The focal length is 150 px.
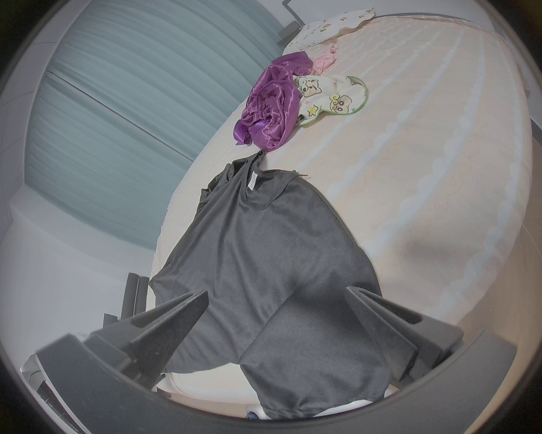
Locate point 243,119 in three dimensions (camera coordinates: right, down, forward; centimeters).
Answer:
(-7.8, -27.3, 37.0)

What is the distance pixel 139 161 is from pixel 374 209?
196.7 centimetres

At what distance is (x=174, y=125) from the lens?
1170 millimetres

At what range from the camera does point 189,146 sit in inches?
53.43

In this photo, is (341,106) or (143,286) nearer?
(341,106)

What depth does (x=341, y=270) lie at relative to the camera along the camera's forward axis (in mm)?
121

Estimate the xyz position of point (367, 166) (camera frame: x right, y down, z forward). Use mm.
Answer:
(109, -56, 145)

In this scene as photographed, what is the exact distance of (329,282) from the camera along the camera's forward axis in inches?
4.87

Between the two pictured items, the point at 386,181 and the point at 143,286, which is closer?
the point at 386,181

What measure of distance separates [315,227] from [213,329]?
0.208 metres

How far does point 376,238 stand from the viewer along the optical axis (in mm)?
114

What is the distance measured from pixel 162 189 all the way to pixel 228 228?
1.786m

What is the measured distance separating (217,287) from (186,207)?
1.663 ft

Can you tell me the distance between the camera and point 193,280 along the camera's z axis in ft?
0.937

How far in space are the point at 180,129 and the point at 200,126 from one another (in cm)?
20.4

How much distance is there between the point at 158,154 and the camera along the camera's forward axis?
127.6 cm

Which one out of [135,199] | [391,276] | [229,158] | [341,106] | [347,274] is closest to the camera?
[391,276]

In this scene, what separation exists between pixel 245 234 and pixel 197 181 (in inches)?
22.65

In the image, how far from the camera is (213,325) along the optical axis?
18.7 cm

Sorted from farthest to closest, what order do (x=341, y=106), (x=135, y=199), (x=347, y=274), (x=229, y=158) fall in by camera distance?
(x=135, y=199) > (x=229, y=158) > (x=341, y=106) > (x=347, y=274)

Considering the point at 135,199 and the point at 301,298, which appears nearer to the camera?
the point at 301,298

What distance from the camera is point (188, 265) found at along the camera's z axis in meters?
0.339

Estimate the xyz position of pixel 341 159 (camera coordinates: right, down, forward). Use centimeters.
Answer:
(9.1, -7.5, 17.5)
